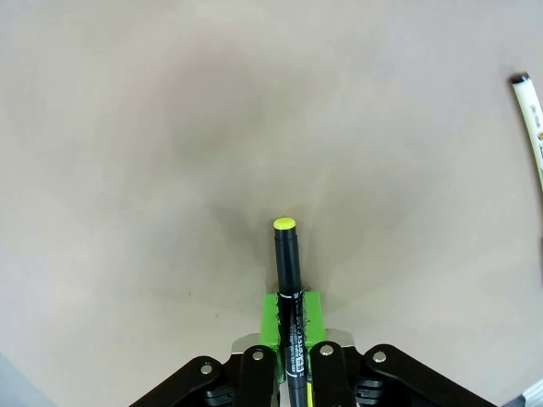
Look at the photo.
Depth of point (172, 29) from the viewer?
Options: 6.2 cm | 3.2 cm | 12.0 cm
12.0 cm
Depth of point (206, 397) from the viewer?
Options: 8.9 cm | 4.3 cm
8.9 cm
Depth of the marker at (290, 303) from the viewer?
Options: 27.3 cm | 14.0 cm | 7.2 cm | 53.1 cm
14.0 cm
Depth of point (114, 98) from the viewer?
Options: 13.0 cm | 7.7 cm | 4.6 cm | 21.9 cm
13.0 cm
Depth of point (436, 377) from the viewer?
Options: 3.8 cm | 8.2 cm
8.2 cm
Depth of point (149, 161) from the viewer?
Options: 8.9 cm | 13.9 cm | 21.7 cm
13.9 cm
